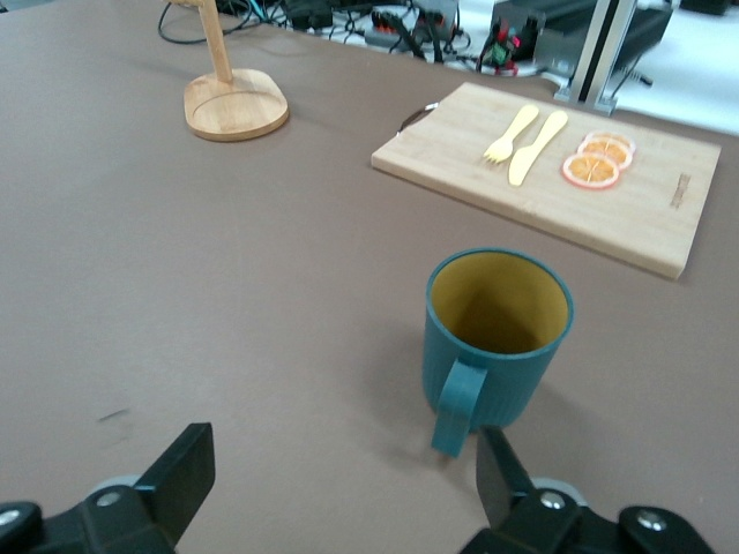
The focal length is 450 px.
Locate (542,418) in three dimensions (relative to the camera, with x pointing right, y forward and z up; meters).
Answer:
(0.115, 0.305, -0.093)

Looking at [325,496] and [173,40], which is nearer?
[325,496]

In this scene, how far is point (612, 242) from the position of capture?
40.6cm

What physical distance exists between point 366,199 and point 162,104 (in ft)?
1.27

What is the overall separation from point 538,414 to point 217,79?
2.128 ft

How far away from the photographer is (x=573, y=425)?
0.987 ft

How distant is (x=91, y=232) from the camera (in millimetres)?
451

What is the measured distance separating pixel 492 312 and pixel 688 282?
0.686ft

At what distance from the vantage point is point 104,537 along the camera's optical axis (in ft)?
0.30

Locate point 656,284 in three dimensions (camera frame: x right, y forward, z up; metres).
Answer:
(0.248, 0.389, -0.002)

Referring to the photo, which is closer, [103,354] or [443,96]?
[103,354]

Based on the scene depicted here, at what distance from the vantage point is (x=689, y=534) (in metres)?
0.09

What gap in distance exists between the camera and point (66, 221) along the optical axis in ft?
1.52

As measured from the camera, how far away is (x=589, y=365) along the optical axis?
333 millimetres

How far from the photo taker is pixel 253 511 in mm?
267

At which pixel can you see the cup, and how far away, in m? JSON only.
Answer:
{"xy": [498, 342], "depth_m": 0.326}

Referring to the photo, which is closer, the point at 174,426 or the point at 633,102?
the point at 174,426

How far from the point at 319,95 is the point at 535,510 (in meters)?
0.66
